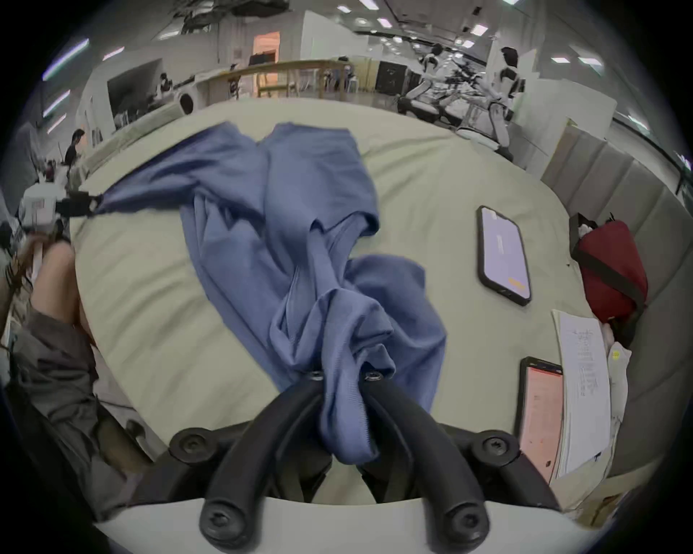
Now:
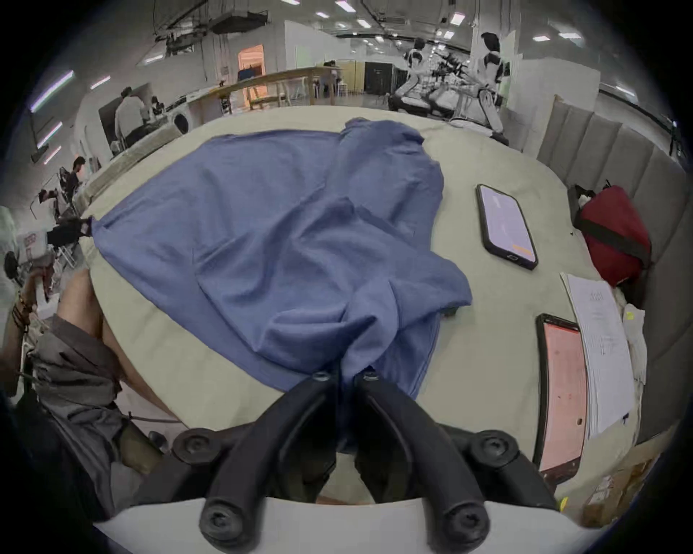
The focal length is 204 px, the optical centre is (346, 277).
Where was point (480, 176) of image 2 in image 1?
[483, 196]
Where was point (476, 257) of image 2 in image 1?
[469, 290]
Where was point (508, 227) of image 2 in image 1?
[505, 257]
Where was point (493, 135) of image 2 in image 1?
[498, 149]
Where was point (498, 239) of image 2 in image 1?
[493, 272]
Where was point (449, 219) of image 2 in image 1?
[446, 245]
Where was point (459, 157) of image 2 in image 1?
[463, 173]
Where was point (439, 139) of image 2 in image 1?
[445, 150]
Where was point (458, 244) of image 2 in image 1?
[453, 274]
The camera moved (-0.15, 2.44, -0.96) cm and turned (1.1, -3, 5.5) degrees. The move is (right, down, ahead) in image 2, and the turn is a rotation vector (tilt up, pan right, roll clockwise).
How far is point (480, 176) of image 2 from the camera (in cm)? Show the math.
In image 1: (483, 196)
Lens distortion: too large to triangulate
Depth ≈ 30.0 cm
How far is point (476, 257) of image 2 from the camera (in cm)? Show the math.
In image 1: (469, 290)
Lens distortion: too large to triangulate
Depth ≈ 18.0 cm
